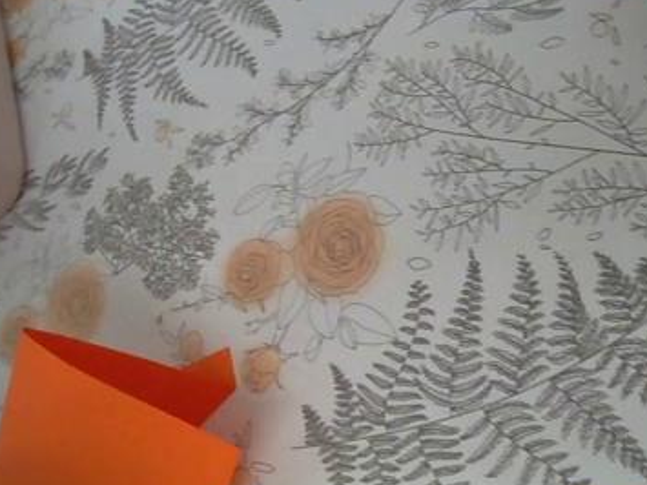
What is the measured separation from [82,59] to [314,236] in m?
0.184

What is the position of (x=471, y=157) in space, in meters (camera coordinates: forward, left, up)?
(0.253, -0.053, 0.030)

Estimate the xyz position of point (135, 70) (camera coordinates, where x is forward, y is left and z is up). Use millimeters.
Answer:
(365, 90, 83)

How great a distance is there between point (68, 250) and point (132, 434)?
12.9 centimetres

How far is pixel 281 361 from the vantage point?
0.919 ft

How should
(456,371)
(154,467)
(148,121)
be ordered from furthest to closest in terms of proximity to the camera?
(148,121) → (154,467) → (456,371)

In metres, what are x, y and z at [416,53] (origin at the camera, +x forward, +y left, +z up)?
(0.275, -0.036, 0.072)

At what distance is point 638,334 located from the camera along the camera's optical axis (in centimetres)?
20.8

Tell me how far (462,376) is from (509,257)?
43 millimetres

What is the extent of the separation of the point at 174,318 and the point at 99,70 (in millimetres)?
144

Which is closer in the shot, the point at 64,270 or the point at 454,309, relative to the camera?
the point at 454,309

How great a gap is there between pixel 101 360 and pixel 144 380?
18 millimetres

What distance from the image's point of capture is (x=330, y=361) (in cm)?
26.8

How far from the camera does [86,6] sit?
1.306 feet

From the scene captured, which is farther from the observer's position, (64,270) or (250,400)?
(64,270)

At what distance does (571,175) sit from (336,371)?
109 mm

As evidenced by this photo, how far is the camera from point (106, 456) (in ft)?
0.898

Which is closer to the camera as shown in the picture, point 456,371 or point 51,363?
point 456,371

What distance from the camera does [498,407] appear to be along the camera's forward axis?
0.748 feet

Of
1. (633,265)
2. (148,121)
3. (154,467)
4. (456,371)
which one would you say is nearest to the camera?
(633,265)

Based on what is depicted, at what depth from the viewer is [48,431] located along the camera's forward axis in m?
0.284

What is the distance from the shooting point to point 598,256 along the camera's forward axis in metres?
0.220

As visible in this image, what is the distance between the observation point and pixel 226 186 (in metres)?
0.315
